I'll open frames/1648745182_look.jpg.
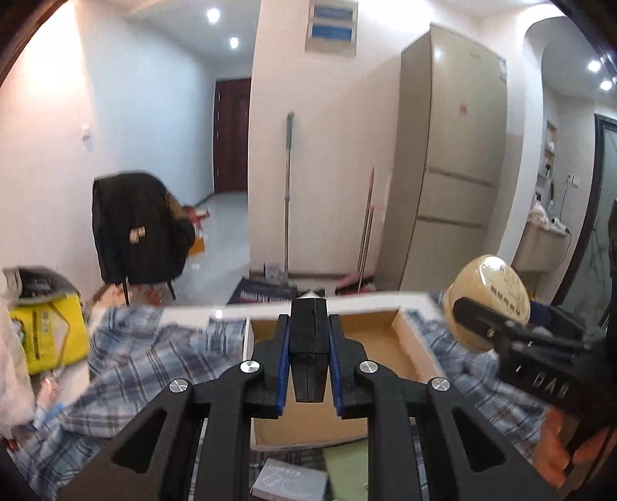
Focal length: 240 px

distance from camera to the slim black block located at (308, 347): 9.2 centimeters.
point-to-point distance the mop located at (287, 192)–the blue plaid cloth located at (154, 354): 132.9 centimeters.
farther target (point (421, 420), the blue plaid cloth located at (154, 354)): The blue plaid cloth located at (154, 354).
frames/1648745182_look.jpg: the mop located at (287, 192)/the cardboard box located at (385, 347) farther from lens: The mop.
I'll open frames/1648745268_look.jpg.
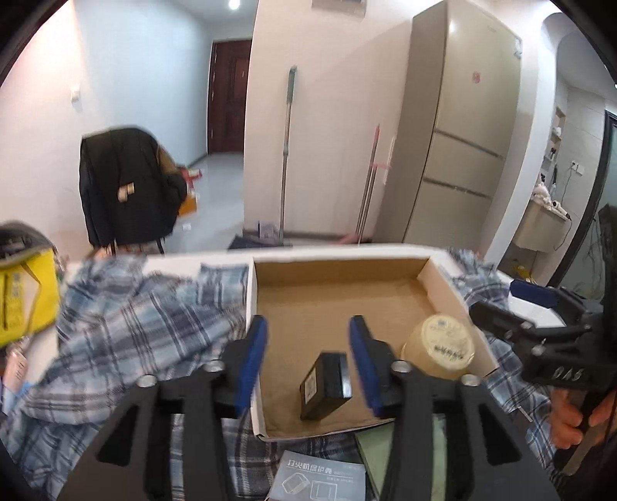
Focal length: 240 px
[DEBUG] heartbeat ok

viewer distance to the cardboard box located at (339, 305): 27.2 centimeters.
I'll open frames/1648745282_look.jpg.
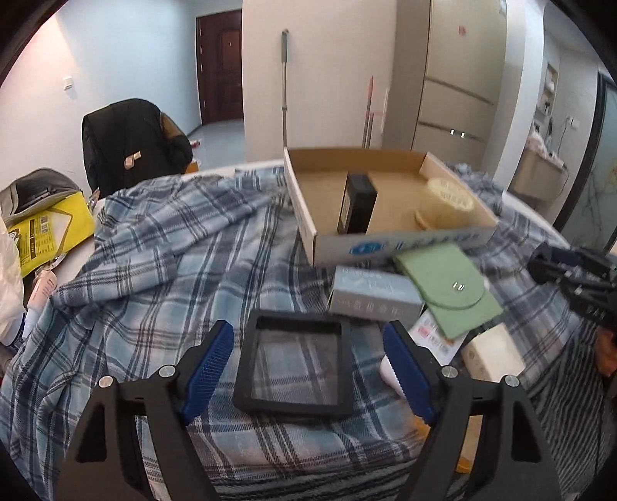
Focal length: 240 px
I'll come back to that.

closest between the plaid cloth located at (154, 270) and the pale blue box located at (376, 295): The pale blue box.
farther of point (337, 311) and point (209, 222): Point (209, 222).
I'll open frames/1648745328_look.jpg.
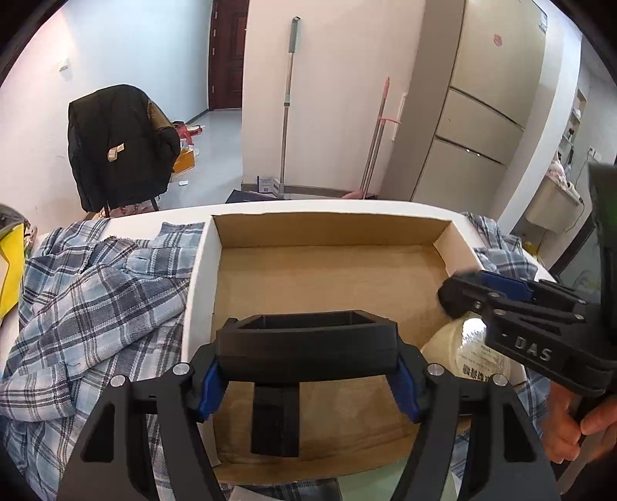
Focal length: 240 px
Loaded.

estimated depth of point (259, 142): 130.8 centimeters.
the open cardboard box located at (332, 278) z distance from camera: 20.2 centimeters.
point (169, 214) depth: 25.1 centimeters.
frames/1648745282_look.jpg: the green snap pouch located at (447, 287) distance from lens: 16.8 centimeters.
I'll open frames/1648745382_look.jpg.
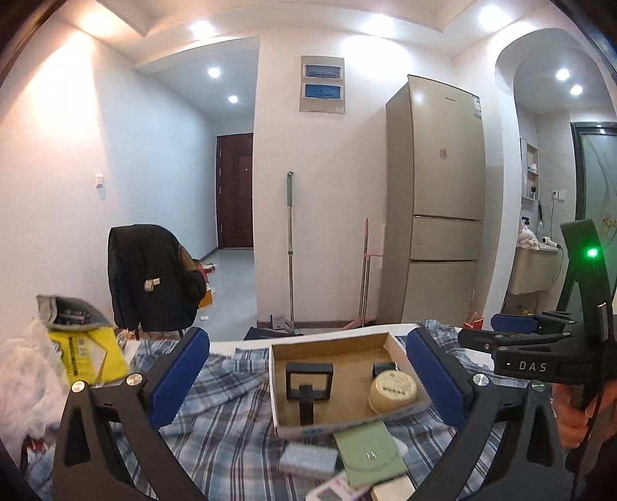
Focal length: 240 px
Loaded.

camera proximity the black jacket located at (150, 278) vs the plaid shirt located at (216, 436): The plaid shirt.
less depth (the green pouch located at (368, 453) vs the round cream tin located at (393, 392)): The green pouch.
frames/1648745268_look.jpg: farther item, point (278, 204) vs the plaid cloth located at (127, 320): Point (278, 204).
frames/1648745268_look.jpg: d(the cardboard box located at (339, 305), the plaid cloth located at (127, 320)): 24.7 centimeters.
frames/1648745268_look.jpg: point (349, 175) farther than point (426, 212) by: 35.7 centimeters.
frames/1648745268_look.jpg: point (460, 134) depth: 83.1 centimeters.
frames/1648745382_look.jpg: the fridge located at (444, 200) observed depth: 111.9 centimeters.
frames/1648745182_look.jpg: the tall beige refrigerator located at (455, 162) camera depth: 92.9 centimeters.
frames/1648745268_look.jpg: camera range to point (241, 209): 209.1 centimeters.
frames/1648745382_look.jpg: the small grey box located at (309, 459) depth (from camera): 20.8 centimeters.
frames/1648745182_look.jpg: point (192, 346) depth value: 30.3 centimeters.
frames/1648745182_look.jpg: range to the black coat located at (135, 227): 103.4 centimeters.
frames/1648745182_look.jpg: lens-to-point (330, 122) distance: 129.1 centimeters.
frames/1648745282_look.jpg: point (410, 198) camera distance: 30.3 centimeters.
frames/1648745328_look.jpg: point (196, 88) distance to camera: 256.8 centimeters.
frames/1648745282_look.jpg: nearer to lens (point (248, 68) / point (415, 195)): Point (415, 195).
